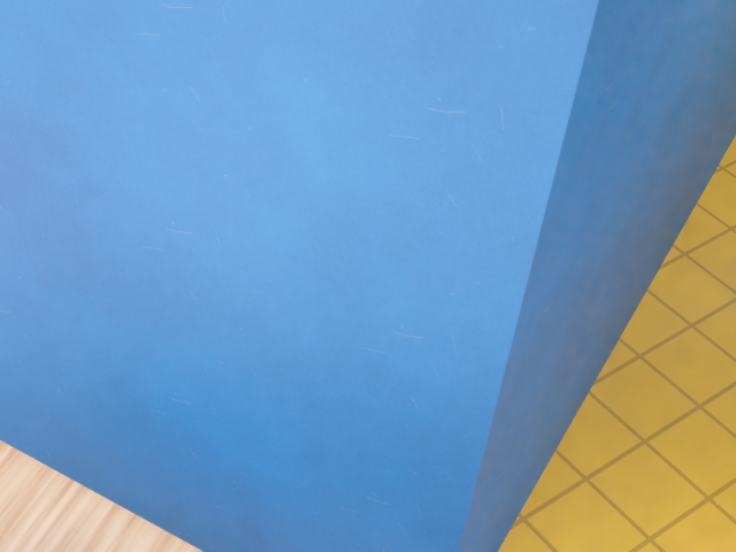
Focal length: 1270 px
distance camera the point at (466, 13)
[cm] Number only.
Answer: 20.9
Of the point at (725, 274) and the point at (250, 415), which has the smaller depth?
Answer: point at (250, 415)
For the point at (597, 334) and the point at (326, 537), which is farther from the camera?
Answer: point at (597, 334)
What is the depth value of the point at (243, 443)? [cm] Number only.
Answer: 31.3
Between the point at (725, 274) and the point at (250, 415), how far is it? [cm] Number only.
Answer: 22.4
